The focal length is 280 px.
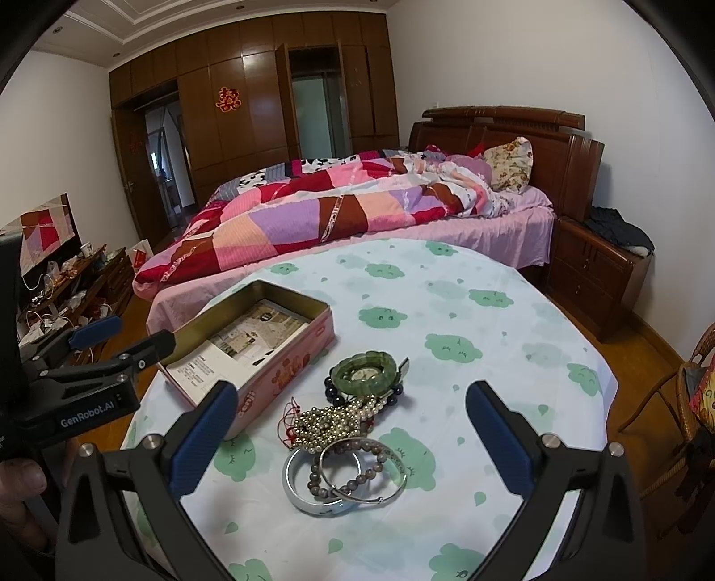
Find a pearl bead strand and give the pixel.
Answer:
(333, 423)

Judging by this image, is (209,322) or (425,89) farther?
(425,89)

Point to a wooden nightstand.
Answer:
(595,277)

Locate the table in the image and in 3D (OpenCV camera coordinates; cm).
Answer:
(492, 331), at (18.5, 3.4, 31.9)

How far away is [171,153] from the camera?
126.43 inches

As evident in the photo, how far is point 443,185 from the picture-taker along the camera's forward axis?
117.3 cm

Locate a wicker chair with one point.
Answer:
[683, 401]

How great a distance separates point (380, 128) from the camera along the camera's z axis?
2.936 m

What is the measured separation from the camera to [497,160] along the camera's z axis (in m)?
1.301

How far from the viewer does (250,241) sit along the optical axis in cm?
88.6

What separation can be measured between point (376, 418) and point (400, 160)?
156.2 centimetres

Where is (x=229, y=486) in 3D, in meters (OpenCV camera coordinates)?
(-0.107, 0.162, 0.188)

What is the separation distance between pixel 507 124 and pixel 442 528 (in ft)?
6.825

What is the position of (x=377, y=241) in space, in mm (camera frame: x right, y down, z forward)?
(60, -133, 561)

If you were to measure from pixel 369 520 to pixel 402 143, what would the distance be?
3723 millimetres

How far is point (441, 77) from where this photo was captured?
73.71 inches

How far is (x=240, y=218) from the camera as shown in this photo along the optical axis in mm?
936

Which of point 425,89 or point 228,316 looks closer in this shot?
point 228,316

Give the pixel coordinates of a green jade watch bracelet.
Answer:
(364, 371)

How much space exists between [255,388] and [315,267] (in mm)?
299

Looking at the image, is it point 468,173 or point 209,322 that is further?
point 468,173

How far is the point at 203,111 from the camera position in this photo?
222.5 centimetres

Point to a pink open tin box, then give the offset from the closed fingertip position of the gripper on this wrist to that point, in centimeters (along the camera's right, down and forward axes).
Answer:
(286, 380), offset (-7.0, 4.6, 15.8)
